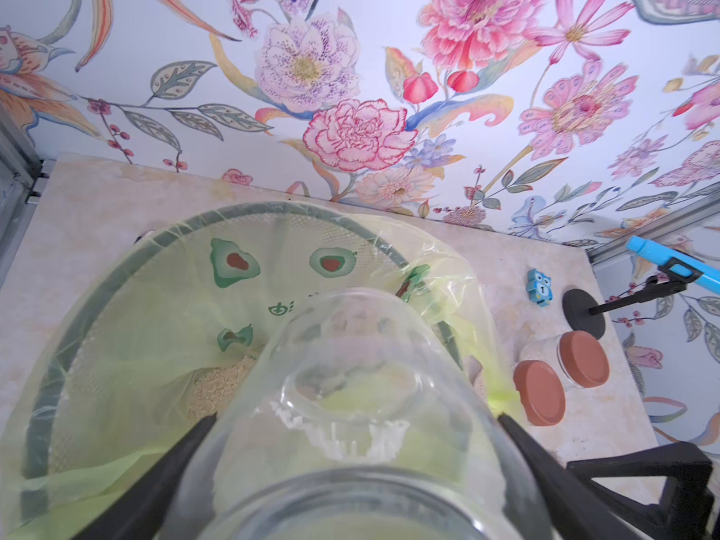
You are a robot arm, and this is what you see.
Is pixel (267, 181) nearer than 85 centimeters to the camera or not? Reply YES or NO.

YES.

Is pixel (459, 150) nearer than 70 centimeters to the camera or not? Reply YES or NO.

YES.

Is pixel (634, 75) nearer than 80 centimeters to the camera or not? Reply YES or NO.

YES.

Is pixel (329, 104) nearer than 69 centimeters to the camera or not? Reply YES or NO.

YES.

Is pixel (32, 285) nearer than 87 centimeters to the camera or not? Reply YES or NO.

YES.

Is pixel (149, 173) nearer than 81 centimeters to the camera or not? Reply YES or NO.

YES.

